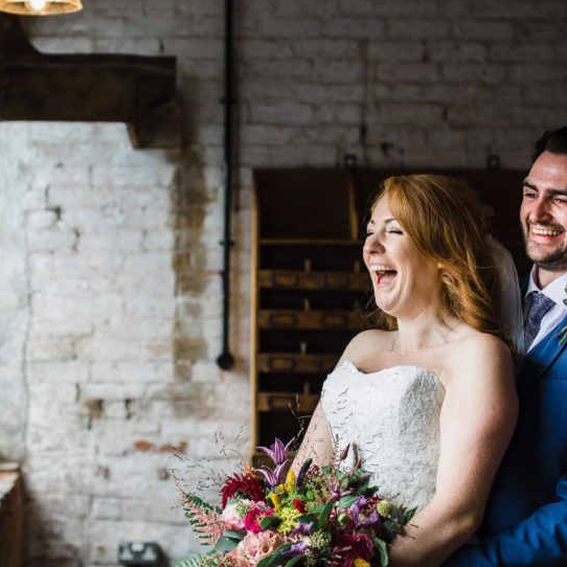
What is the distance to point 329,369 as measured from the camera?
4.10m

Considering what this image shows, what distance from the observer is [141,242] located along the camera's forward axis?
14.2 feet

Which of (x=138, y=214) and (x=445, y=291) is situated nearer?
(x=445, y=291)

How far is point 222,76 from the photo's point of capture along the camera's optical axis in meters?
4.34

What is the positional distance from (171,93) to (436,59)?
1.28m

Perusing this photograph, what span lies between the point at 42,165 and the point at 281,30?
1.19 m

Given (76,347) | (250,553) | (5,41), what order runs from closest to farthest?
1. (250,553)
2. (5,41)
3. (76,347)

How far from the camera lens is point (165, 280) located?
4.34 m

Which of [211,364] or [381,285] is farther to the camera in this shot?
[211,364]

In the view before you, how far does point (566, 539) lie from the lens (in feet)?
6.99

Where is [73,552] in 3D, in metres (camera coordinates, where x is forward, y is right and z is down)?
(4.35, -0.91, 1.17)

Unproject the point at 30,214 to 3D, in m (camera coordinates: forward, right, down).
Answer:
(4.30, -1.09, -0.30)

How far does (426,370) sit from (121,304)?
2.30m

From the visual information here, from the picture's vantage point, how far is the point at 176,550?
4.36 metres

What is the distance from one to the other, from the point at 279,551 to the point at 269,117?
277cm

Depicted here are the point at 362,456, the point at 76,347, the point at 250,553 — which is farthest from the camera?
the point at 76,347

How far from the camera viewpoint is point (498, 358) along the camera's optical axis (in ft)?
7.25

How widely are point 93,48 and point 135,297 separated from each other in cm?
109

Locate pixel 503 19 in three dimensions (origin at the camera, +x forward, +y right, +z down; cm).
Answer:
(442, 95, -114)

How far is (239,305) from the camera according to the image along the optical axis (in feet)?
14.3

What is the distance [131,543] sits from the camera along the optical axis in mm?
4344

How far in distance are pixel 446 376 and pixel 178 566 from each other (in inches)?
28.1
